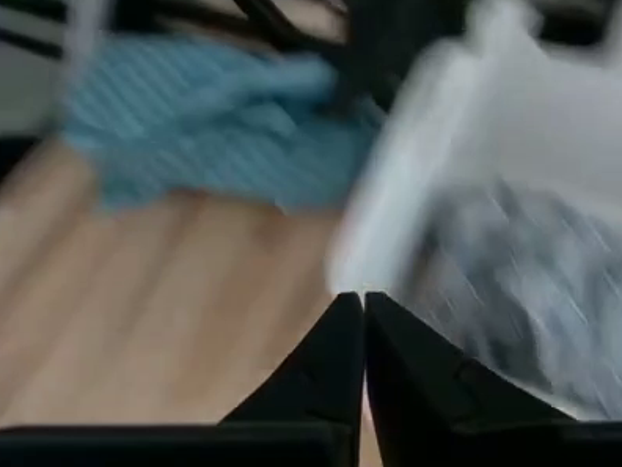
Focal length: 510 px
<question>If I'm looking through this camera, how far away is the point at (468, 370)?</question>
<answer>Somewhere near 72 mm.</answer>
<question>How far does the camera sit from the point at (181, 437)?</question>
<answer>Looks like 36 mm.</answer>
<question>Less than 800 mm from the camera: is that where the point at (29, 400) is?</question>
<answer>yes</answer>
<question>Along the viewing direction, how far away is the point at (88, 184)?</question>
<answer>About 487 mm.</answer>
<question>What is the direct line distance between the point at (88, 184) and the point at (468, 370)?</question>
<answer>~480 mm</answer>
